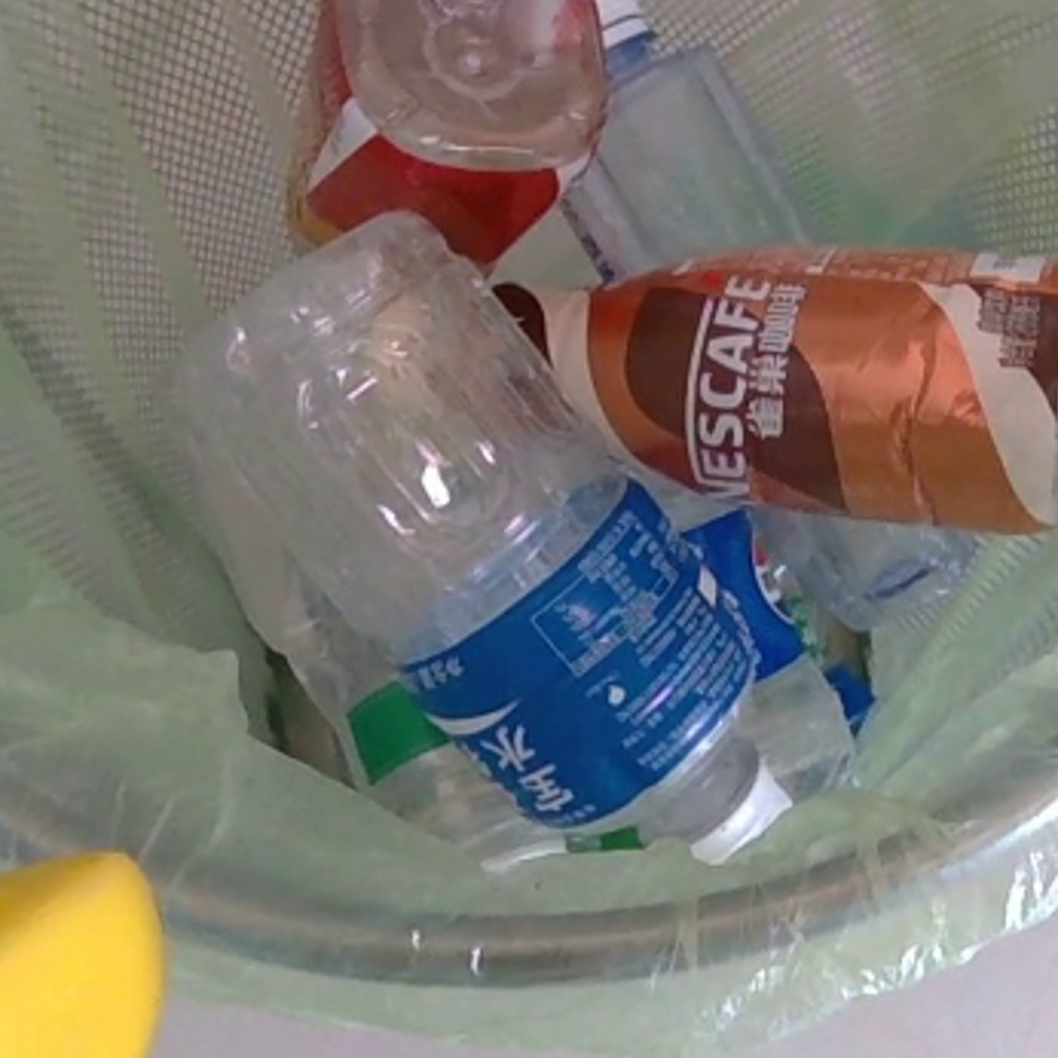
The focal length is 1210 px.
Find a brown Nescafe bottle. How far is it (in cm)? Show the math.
Position in the image: (824, 386)
Opposite edges: (783, 510), (810, 251)
Span in the image = √((810 − 783)² + (510 − 251)²) = 260 px
True span ≈ 5.4 cm
Distance = focal length × true span ÷ span in the image = 1210 × 5.4 ÷ 260 = 25.1 cm
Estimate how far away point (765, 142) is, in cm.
31.6
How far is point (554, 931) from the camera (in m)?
0.14
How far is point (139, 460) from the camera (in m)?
0.31
